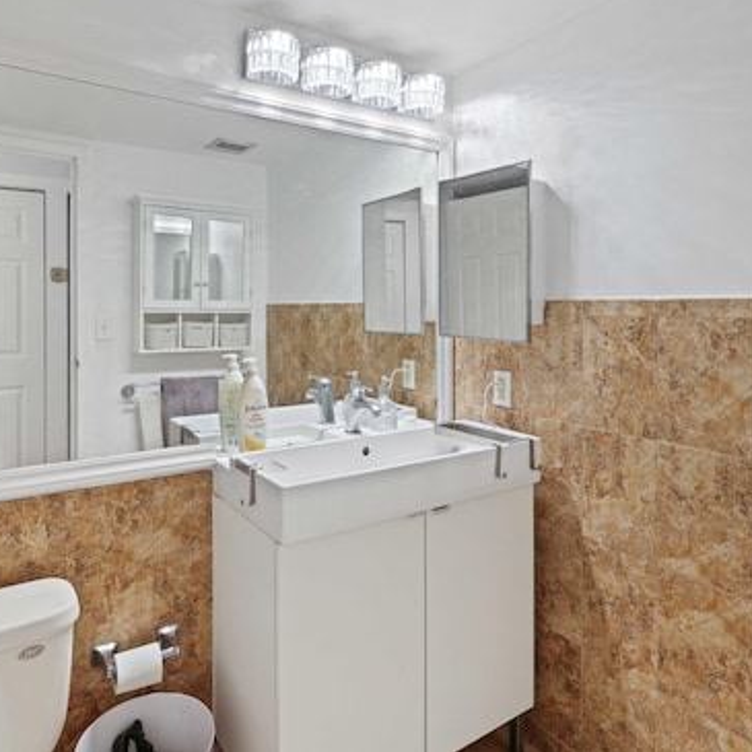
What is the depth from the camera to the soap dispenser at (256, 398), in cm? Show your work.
Edges: (253, 357), (253, 451)
Physical span parallel to the image plane ≈ 25.6 cm
Span in pixels = 451 - 357 = 94 px
Focal length ≈ 570 px
Distance from the camera = focal length × physical span / span in pixels = 570 × 25.6 / 94 = 155.2 cm
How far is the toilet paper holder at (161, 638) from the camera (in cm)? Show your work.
Edges: (90, 665), (180, 638)
Physical span parallel to the image plane ≈ 22.0 cm
Span in pixels = √((180 - 90)² + (665 - 638)²) = 94 px
Distance from the camera = focal length × physical span / span in pixels = 570 × 22.0 / 94 = 133.4 cm
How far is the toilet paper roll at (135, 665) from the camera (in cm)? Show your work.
Edges: (159, 643), (115, 693)
Physical span parallel to the image plane ≈ 15.4 cm
Span in pixels = √((159 - 115)² + (693 - 643)²) = 67 px
Distance from the camera = focal length × physical span / span in pixels = 570 × 15.4 / 67 = 131.0 cm
